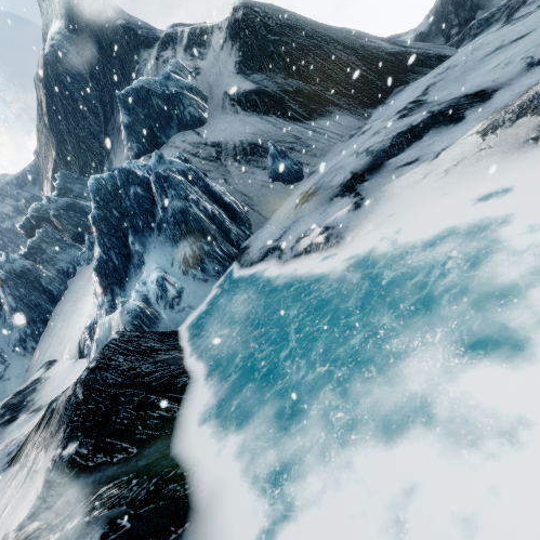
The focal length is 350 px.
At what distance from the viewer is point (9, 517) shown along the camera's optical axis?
17.2ft

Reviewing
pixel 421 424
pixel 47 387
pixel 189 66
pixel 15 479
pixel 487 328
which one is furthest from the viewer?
pixel 189 66

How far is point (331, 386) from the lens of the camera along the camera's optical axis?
4594 mm

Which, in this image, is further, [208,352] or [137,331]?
[137,331]

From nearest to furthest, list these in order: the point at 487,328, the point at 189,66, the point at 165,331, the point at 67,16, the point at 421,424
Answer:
the point at 421,424, the point at 487,328, the point at 165,331, the point at 189,66, the point at 67,16

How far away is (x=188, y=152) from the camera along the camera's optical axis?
61.1 feet

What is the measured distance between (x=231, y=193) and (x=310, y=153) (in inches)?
161

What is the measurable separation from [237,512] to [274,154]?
1494 cm

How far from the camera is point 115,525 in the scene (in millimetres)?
3859

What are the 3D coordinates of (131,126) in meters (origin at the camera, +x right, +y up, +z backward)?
(-8.25, 8.55, -20.08)

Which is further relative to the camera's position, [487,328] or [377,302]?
[377,302]

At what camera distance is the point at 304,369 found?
17.3ft

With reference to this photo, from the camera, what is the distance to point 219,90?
825 inches

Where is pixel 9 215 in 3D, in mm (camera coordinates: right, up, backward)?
(-47233, 9836, -60674)

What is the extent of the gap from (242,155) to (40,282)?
15.7m

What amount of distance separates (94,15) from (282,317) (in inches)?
1651

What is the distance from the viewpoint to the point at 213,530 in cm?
359

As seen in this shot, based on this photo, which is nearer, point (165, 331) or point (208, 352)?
point (208, 352)

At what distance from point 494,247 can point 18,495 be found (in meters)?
8.29

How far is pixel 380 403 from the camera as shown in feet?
12.8

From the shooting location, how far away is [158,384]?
21.8 ft

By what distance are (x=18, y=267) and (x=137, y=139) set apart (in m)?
11.6

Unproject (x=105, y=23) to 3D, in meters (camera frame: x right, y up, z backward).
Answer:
(-16.38, 24.52, -33.33)
